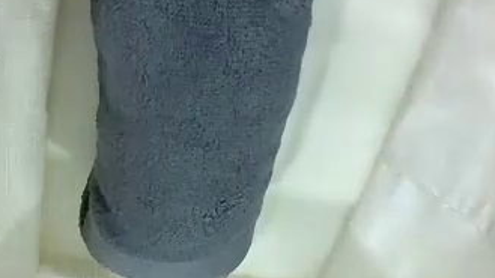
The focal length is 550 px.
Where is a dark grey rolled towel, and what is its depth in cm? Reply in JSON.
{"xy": [199, 51], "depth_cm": 17.0}
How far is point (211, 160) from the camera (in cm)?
20.0
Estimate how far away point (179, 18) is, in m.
0.163
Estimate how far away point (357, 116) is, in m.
0.277
